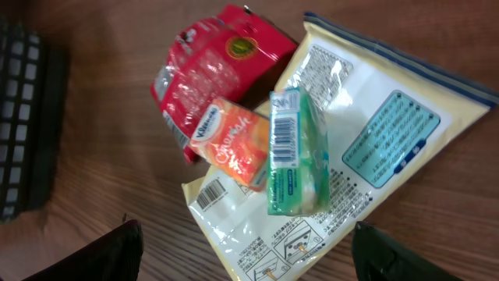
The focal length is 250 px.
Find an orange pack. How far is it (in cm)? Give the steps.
Location: (229, 140)
Endpoints: (223, 170), (252, 111)
Size in the image = √((252 - 223)² + (170 - 111)²) = 66 px
Real size ≈ 5.2 cm
Distance from the camera = focal length · real size / size in the image = 250 · 5.2 / 66 = 19.7 cm
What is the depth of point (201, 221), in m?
0.208
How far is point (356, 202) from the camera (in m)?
0.167
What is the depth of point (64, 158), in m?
0.442
